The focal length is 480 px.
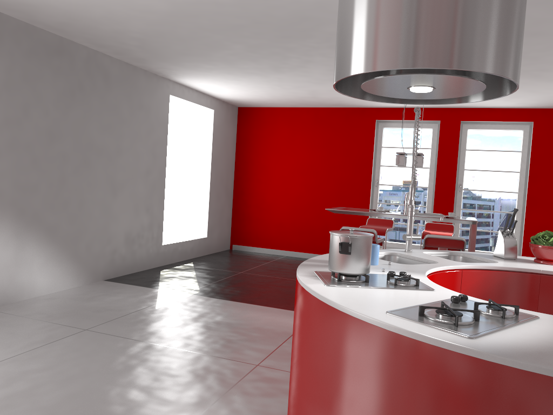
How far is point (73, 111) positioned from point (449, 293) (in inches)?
173

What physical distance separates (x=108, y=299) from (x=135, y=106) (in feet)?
8.09

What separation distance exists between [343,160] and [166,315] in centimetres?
459

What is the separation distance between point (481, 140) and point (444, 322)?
21.9 ft

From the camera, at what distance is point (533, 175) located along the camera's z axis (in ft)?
23.2

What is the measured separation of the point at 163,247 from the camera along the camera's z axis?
679 cm

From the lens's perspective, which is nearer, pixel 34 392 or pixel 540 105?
pixel 34 392

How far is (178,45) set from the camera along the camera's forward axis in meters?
4.86

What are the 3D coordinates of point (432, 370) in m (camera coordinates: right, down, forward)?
(0.43, 0.45, 1.32)

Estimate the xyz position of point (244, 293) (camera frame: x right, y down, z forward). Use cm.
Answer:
(-36, 98, 546)

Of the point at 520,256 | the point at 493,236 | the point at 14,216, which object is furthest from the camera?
the point at 493,236

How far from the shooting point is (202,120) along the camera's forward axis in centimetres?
794

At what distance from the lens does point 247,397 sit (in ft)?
9.30

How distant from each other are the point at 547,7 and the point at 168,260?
5427mm

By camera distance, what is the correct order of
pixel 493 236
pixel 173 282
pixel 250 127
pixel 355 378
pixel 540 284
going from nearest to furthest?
pixel 355 378, pixel 540 284, pixel 173 282, pixel 493 236, pixel 250 127

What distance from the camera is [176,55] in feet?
17.2

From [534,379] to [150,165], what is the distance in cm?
576

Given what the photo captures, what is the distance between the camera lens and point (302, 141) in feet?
27.2

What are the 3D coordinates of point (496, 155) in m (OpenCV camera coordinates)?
(3.36, -0.79, 7.34)

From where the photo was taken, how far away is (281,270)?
702cm

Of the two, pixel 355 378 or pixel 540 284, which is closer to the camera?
pixel 355 378

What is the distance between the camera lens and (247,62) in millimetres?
5395

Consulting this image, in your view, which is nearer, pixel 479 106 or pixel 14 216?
pixel 14 216
